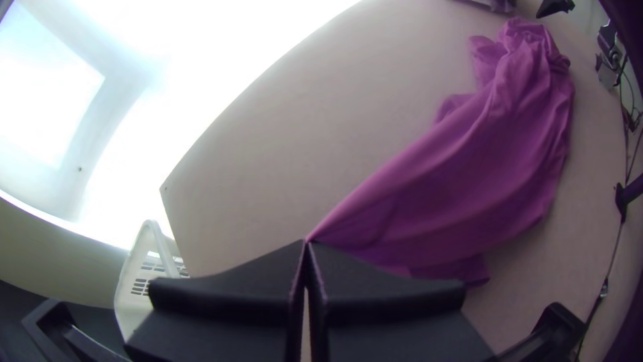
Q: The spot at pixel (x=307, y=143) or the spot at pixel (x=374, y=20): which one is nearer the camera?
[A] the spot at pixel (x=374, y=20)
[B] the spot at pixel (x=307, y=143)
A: [B]
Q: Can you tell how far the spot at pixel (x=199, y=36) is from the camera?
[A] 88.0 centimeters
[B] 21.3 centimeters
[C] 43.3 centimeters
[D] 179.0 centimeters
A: [C]
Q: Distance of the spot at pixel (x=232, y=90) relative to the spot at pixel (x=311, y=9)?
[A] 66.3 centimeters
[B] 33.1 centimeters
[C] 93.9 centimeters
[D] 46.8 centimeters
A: [B]
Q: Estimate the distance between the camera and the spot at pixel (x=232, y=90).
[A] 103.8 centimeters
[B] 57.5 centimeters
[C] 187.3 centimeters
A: [B]
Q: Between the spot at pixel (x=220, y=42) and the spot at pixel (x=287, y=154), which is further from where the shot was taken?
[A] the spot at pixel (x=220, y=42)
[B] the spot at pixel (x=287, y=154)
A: [A]
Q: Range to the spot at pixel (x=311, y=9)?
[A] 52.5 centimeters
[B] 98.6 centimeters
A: [A]
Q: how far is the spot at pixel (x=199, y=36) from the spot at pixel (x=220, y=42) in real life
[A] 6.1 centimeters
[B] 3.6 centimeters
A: [A]
